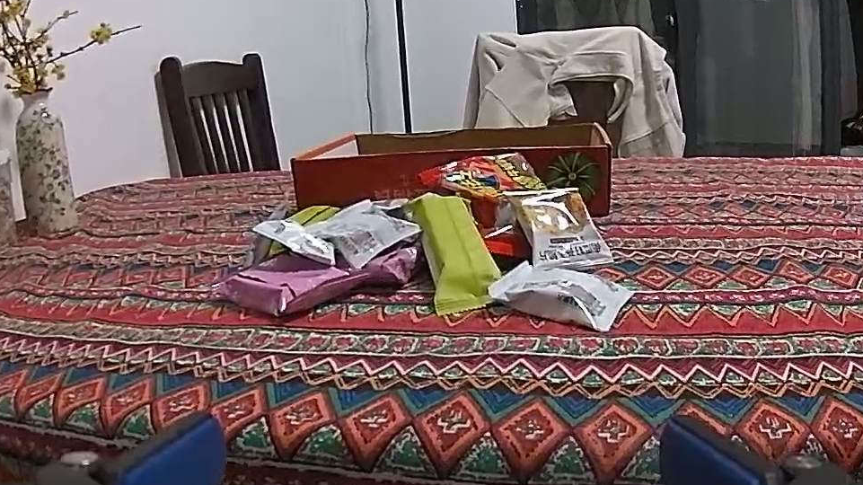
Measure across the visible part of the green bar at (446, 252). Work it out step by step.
Real span ≈ 4.2 cm
Edge pixels: (426, 258), (484, 242)
Apparent span = √((484 - 426)² + (258 - 242)²) = 60 px
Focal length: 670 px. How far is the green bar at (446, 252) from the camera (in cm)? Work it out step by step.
Distance = focal length × real span / apparent span = 670 × 4.2 / 60 = 46.9 cm
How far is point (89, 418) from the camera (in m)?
0.32
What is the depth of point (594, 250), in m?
0.49
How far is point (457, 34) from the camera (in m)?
2.17
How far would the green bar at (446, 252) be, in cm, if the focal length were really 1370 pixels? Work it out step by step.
Distance = focal length × real span / apparent span = 1370 × 4.2 / 60 = 95.9 cm
